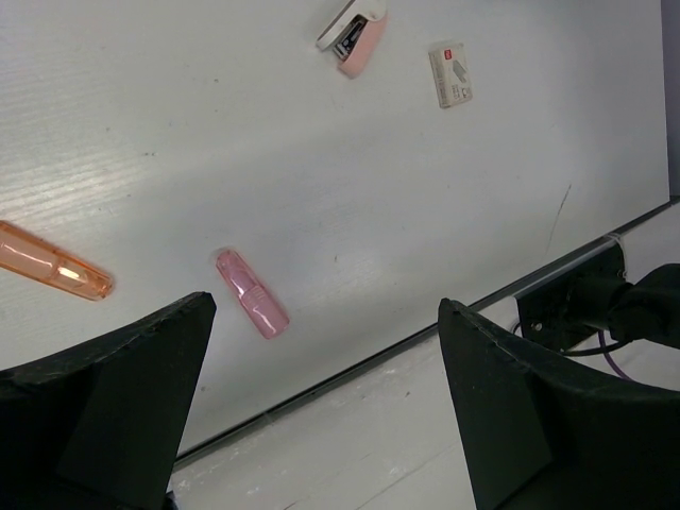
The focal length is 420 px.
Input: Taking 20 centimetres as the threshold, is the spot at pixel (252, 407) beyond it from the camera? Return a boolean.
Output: True
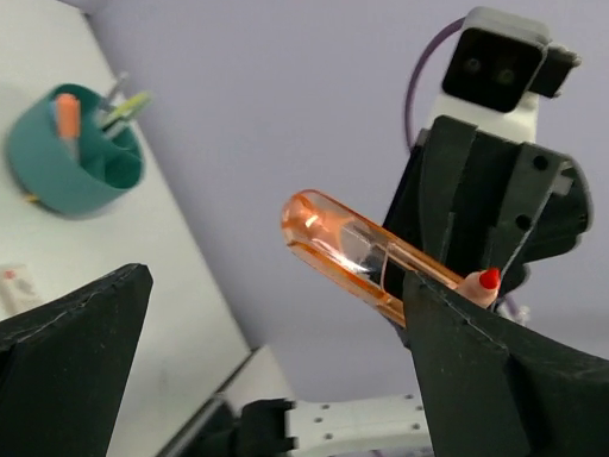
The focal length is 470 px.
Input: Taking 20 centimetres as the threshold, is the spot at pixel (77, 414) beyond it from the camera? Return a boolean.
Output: False
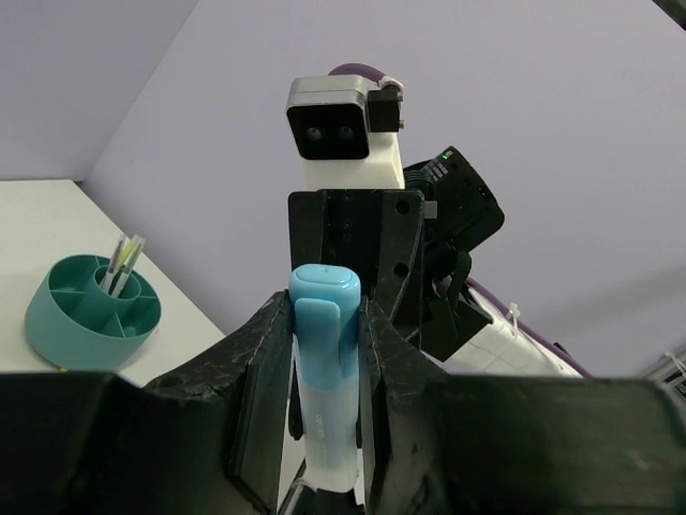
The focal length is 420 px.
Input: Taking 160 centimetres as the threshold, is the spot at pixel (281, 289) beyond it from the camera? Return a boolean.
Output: False
